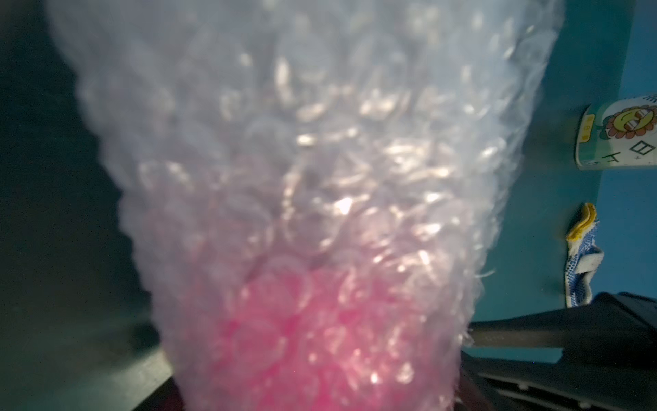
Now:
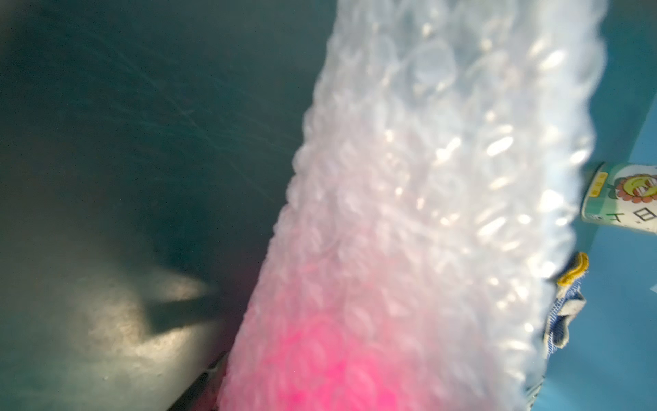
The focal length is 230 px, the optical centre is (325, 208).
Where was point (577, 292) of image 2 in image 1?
[592, 246]
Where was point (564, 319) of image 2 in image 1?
[583, 276]
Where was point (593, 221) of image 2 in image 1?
[591, 167]
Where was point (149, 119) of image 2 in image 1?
[56, 134]
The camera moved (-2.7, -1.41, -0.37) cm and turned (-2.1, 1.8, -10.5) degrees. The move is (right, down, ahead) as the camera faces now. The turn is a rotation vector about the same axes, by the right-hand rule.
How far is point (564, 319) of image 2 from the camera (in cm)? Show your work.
Same point in image 1: (583, 276)
Lens distortion: small, but non-square pixels can throw off triangulation
Depth by eye ≈ 41.8 cm
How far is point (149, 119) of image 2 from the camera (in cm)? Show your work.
Same point in image 1: (56, 134)
Lens distortion: small
Without the rotation = (56, 134) rotated by (2.1, -1.8, 10.5) degrees = (54, 70)
Parallax in x = 54 - 149 = -95 px
Pixels from centre = 54 - 325 = -271 px
Depth = (focal length · move right - pixels from centre · move ahead) / parallax = (230 · (-2.7) - (-271) · (-0.37)) / (-95) = (-621 - 100.27) / (-95) = -721.27 / (-95) = 7.6 cm
